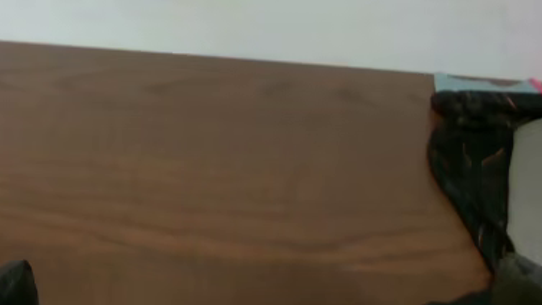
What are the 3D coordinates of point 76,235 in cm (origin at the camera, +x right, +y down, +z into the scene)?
(-13.9, 5.9, 33.3)

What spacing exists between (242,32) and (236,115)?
6.02 inches

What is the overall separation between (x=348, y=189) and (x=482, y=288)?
0.13 meters

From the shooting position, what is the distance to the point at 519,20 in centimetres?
57.6

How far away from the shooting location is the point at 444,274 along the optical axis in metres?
0.33

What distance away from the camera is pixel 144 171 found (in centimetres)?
39.9

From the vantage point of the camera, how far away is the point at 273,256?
1.086 feet

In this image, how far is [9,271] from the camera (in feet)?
0.29

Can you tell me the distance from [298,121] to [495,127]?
0.20 meters

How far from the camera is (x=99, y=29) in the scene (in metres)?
0.59

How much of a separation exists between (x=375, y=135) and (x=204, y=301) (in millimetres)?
260

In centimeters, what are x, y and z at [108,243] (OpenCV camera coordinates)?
(-11.4, 6.4, 32.9)

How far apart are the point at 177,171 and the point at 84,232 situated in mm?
95

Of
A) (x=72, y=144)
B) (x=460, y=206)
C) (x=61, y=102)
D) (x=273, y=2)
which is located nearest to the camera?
(x=460, y=206)

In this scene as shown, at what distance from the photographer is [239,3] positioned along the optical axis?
0.57 meters

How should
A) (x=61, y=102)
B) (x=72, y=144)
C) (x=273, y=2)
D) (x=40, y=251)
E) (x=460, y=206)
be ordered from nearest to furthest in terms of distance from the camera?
(x=40, y=251)
(x=460, y=206)
(x=72, y=144)
(x=61, y=102)
(x=273, y=2)

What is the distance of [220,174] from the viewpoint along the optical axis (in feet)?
1.32

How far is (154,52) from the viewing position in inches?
23.96

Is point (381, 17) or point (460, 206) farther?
point (381, 17)

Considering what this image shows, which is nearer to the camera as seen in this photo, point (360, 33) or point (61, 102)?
point (61, 102)

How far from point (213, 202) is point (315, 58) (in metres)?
0.30

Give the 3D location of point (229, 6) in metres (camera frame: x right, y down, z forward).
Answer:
(-0.052, -0.183, 0.573)

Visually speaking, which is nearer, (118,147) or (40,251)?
(40,251)
